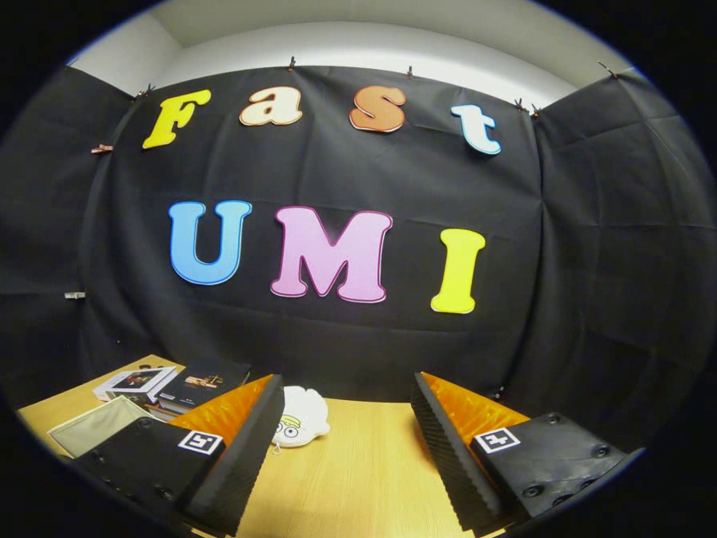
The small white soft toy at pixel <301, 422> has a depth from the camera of 17.7 inches.
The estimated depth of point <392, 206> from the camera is 31.2 inches.
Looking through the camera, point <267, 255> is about 30.7 inches away.
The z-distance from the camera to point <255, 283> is 30.8 inches.
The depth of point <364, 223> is 31.1 inches.
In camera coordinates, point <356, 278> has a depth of 31.4 inches.
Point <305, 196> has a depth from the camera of 30.6 inches.
